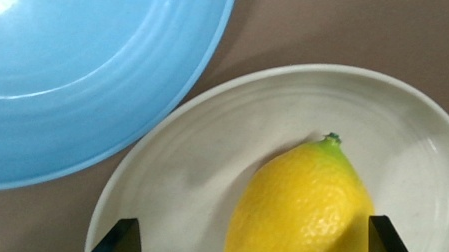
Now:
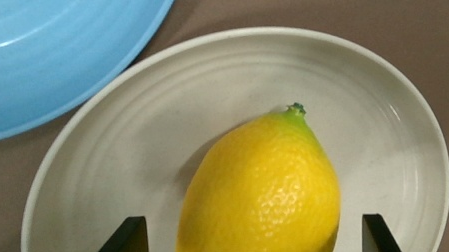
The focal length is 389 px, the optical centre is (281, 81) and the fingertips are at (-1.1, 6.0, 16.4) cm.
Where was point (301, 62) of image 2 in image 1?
[335, 91]
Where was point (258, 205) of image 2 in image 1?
[301, 235]
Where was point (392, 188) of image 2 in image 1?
[424, 206]
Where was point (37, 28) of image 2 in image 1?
[94, 70]
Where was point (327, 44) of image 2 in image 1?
[361, 76]
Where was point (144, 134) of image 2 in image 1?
[189, 162]
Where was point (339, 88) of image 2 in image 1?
[372, 113]
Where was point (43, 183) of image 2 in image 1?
[103, 211]
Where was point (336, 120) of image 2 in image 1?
[369, 143]
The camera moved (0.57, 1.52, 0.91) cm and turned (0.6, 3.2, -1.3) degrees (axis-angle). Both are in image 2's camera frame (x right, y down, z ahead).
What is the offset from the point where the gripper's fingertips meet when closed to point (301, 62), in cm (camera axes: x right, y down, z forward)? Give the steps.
In image 1: (335, 91)
Lens distortion: small
Corrected for the turn = (335, 91) rotated by (-0.6, -3.2, 1.3) degrees = (313, 96)
Disparity in y = 96 - 62 = 34 px
Pixels from centre = 96 - 81 = 15 px
Depth = (focal length * move down - pixels from centre * move ahead) / disparity = (389 * 1.52 - 15 * 0.91) / 34 = (591.28 - 13.65) / 34 = 577.63 / 34 = 17.0 cm
Right of the camera = (x - centre x) * depth / focal length = (301 - 281) * 17.0 / 389 = 0.9 cm
Down from the camera = (y - centre y) * depth / focal length = (62 - 81) * 17.0 / 389 = -0.8 cm
From the fingertips = (right, down, depth) - fingertips = (0.9, -0.8, 17.0) - (-1.1, 6.0, 16.4) = (2.0, -6.8, 0.6) cm
Between the fingers? no
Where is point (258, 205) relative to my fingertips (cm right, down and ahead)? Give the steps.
In image 1: (301, 235)
Lens distortion: small
Corrected for the turn = (301, 235) rotated by (-0.6, -3.2, 1.3) degrees = (276, 240)
Disparity in y = 240 - 205 = 35 px
Pixels from centre = 240 - 81 = 159 px
Depth = (focal length * move down - pixels from centre * move ahead) / disparity = (389 * 1.52 - 159 * 0.91) / 35 = (591.28 - 144.69) / 35 = 446.59 / 35 = 12.8 cm
Right of the camera = (x - centre x) * depth / focal length = (258 - 281) * 12.8 / 389 = -0.8 cm
Down from the camera = (y - centre y) * depth / focal length = (205 - 81) * 12.8 / 389 = 4.1 cm
From the fingertips = (right, down, depth) - fingertips = (-0.8, 4.1, 12.8) - (-1.1, 6.0, 16.4) = (0.3, -1.9, -3.6) cm
Between the fingers? no
